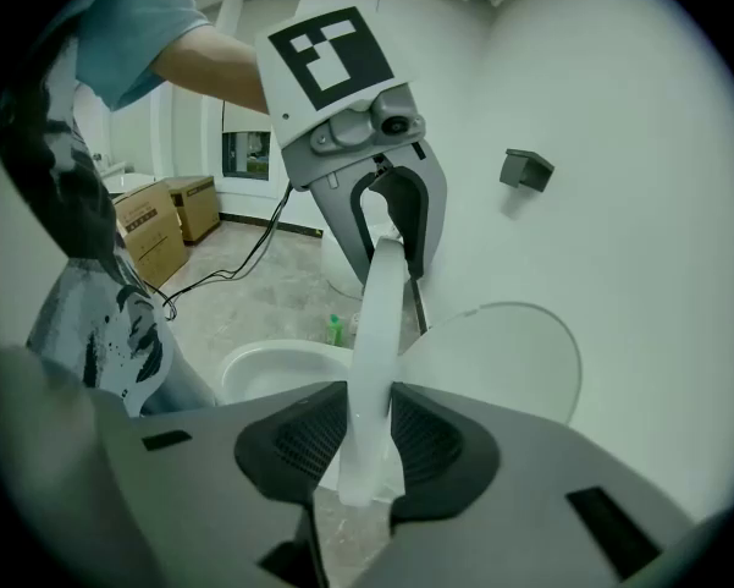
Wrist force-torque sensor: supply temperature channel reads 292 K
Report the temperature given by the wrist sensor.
The wrist sensor gives a temperature of 292 K.

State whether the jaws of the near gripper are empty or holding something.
Holding something

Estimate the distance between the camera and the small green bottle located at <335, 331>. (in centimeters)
92.7 centimeters.

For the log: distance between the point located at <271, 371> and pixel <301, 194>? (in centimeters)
Estimated: 170.5 centimeters.

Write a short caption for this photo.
Two grippers holding a white object

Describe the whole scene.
Two grey grippers hold a long white object between them in a pale room that looks like a bathroom. A person in a blue top and patterned clothing stands on the left, with an arm reaching toward the far gripper, which carries a black-and-white marker. Cardboard boxes and black cables lie on the floor in the background, and a dark fixture is mounted on the wall to the right.

